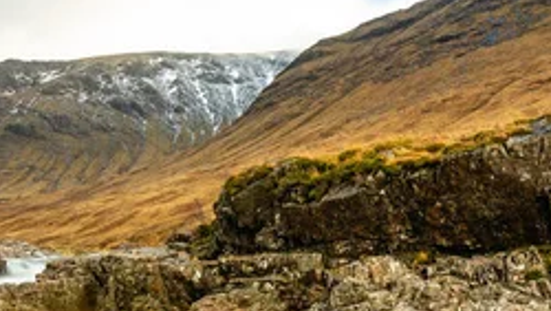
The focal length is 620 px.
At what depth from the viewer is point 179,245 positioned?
55.5 m

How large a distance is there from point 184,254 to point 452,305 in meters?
24.9

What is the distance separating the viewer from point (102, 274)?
145 feet

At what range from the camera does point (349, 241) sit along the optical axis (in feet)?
129

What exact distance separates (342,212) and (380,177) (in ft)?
10.8

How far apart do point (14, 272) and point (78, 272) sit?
2943 cm

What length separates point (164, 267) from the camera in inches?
1679

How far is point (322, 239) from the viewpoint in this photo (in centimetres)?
4029

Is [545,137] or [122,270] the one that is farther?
[122,270]

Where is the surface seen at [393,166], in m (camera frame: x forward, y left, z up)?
(39.08, -7.51, -0.78)

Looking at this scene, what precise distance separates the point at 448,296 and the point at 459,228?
25.5 feet

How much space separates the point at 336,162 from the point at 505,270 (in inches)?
607

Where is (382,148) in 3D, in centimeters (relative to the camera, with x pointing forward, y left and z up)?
(4293, -747, 37)

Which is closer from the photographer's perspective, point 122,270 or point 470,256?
point 470,256

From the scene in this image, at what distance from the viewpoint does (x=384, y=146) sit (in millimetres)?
43406

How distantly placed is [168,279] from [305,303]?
10543mm

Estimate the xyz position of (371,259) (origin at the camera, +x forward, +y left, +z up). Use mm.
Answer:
(35636, -5615, -6105)

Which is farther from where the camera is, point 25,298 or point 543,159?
point 25,298

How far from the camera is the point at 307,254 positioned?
3898cm

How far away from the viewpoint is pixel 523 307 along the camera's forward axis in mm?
25748

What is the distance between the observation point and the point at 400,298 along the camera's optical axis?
98.7 ft
